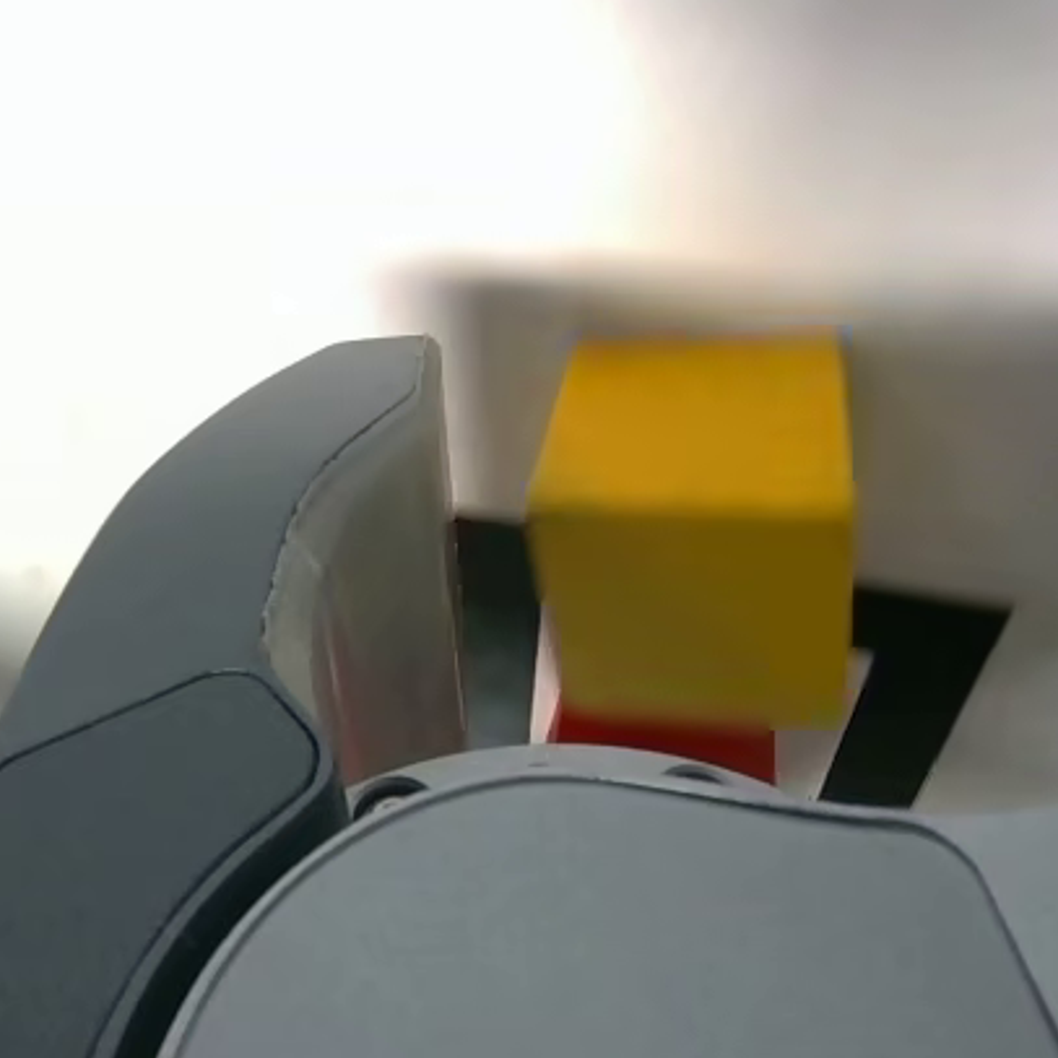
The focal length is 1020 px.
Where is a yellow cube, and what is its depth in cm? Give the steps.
Position in the image: (692, 477)
Endpoints: (531, 529), (851, 529)
Apparent size = 851 - 531 = 320 px
True size ~ 3.8 cm
Depth = focal length * true size / apparent size = 1020 * 3.8 / 320 = 12.1 cm
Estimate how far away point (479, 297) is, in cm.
16.1
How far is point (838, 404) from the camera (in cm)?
13.4
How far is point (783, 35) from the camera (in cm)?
12.6
